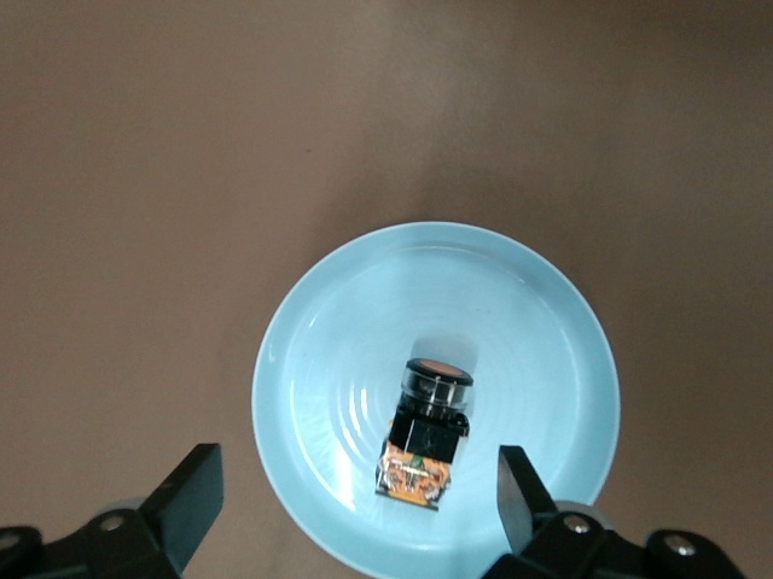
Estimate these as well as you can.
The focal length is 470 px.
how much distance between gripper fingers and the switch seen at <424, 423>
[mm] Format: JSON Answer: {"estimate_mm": 64}
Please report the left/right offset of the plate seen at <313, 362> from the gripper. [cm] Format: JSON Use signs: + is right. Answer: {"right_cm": -3.1}
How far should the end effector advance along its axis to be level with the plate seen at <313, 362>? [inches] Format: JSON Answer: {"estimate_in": 3.5}
